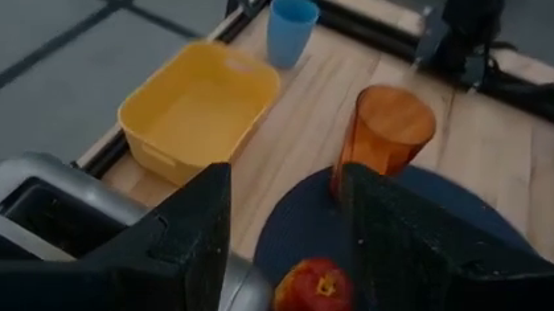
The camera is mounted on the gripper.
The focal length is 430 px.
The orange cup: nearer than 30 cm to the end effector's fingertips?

No.

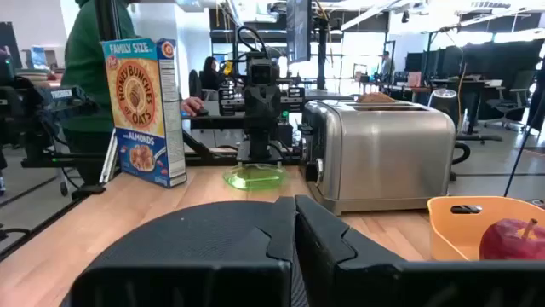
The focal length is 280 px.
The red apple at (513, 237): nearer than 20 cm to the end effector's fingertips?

No.

